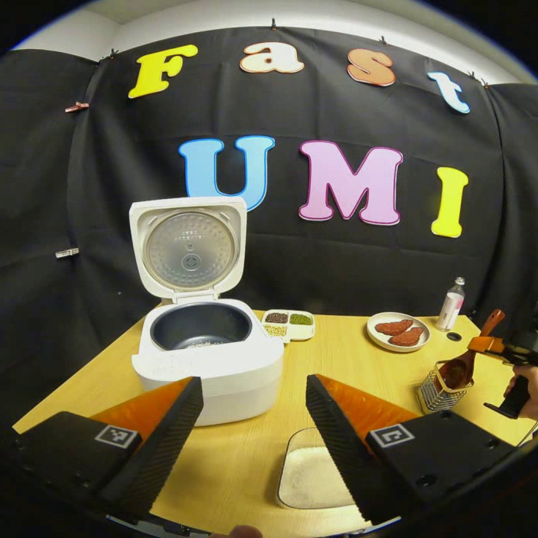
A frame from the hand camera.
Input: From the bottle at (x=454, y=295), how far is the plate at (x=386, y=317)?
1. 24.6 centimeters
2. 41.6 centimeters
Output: 1
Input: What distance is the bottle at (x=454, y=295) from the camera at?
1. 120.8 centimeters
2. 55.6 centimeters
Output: 2
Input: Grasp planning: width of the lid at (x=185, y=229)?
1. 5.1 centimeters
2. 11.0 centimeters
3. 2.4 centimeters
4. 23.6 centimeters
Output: 4
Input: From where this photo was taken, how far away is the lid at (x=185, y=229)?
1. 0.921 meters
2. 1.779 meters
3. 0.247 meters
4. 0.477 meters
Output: 4
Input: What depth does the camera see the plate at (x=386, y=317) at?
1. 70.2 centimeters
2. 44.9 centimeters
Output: 1
